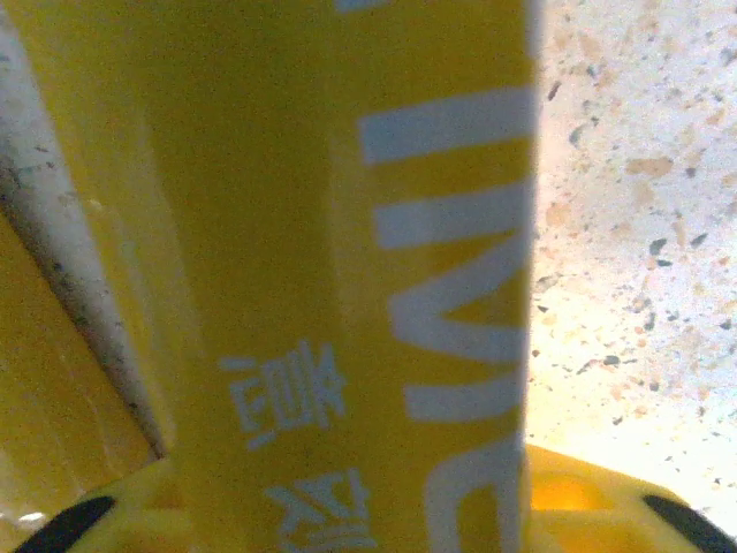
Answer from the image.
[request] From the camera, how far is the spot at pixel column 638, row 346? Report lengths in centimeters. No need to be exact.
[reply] About 9 cm.
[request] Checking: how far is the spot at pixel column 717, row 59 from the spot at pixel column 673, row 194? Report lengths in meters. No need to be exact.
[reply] About 0.02 m.
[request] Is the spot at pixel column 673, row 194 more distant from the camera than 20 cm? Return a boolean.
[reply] False
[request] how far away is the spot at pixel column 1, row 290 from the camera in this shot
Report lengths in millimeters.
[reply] About 80 mm.
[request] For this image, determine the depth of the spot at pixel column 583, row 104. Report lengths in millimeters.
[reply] About 73 mm.
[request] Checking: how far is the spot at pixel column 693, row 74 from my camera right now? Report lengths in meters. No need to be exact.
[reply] About 0.07 m.
